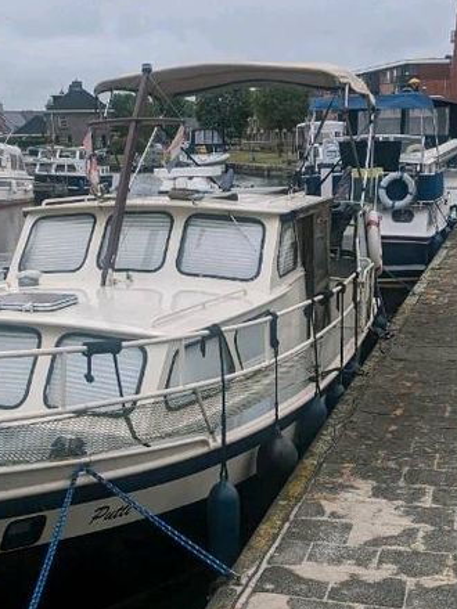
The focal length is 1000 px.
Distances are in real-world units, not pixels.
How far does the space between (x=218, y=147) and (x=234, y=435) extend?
19857mm

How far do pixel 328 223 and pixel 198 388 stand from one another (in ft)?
14.8

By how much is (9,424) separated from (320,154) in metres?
22.1

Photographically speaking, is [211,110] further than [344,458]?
Yes

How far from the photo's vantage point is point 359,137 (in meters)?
25.2

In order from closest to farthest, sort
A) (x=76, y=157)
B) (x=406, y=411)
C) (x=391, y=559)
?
1. (x=391, y=559)
2. (x=406, y=411)
3. (x=76, y=157)

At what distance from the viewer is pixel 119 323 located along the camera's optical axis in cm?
837

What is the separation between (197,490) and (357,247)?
19.6 feet

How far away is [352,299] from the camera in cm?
1297

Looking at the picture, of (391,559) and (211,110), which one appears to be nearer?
(391,559)

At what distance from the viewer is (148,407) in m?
7.67

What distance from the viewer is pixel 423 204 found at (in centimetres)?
2322

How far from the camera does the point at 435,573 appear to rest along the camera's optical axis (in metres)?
6.54

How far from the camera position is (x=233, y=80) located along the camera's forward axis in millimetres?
12423

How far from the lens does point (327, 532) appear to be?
726 centimetres

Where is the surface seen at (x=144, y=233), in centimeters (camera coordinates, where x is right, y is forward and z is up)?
(-88, 1049, 75)

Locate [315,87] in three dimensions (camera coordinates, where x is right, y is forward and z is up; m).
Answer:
(1.06, 12.49, 2.67)

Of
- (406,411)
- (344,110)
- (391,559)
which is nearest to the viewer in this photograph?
(391,559)

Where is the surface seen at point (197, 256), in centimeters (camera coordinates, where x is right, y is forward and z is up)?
(-33, 1033, 49)

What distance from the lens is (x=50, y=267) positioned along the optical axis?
417 inches

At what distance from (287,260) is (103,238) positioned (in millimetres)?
1937

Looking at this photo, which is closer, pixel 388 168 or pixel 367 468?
pixel 367 468

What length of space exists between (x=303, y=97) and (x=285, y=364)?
239 feet
